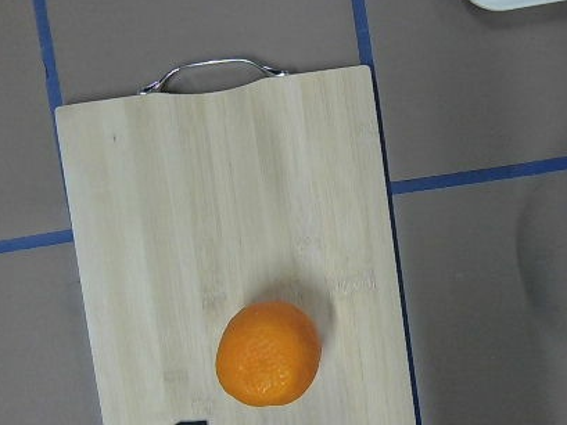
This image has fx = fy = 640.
> What distance separates the spot at <193, 368> from the camera?
504 millimetres.
> what depth is the spot at <22, 216> at
523 millimetres.
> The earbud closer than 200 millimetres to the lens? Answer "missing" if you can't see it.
missing
> Point to the orange, then give the depth in millimeters. Answer "missing" if you can't see it.
<268, 350>, 425 millimetres
